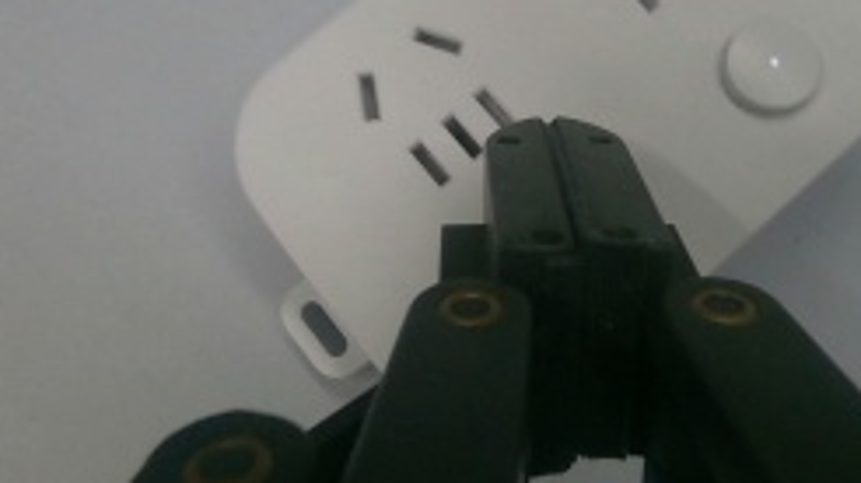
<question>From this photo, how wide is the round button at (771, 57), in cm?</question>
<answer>1.4</answer>
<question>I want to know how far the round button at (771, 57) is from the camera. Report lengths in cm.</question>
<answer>11.3</answer>
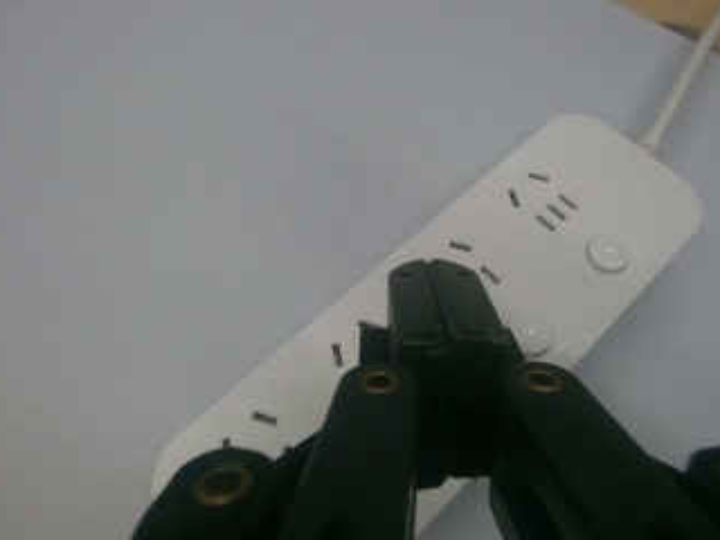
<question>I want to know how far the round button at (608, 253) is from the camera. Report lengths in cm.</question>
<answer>16.4</answer>
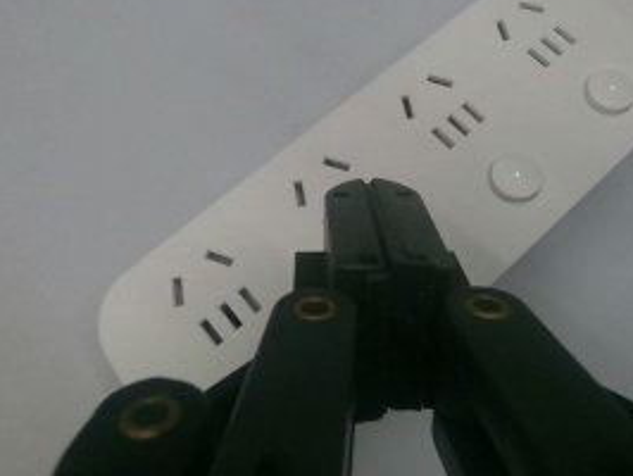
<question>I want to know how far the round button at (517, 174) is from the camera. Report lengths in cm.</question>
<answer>14.3</answer>
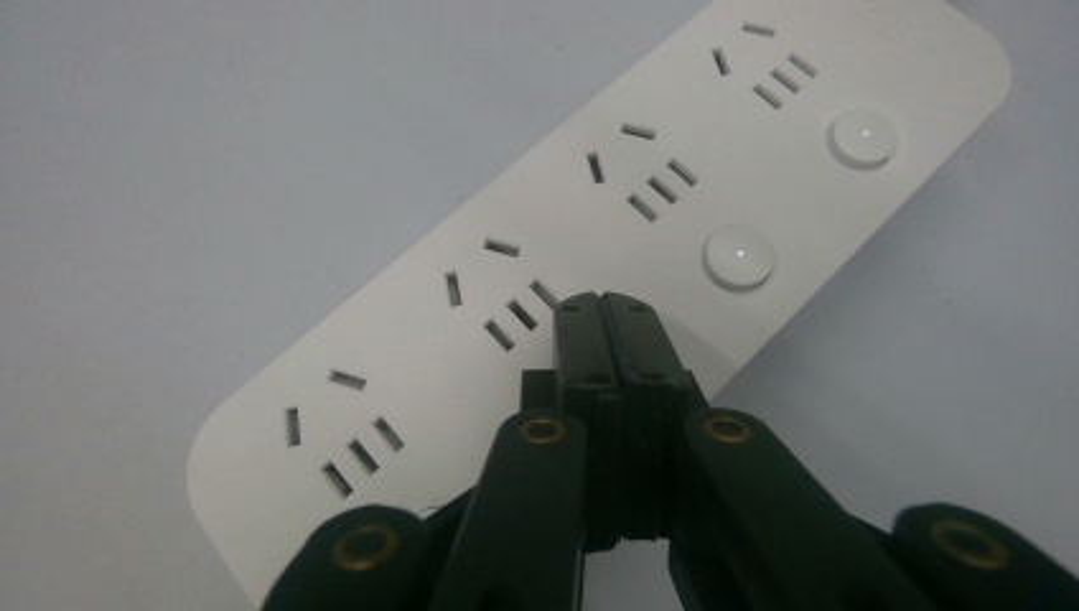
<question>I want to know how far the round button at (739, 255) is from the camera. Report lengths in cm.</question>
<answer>11.5</answer>
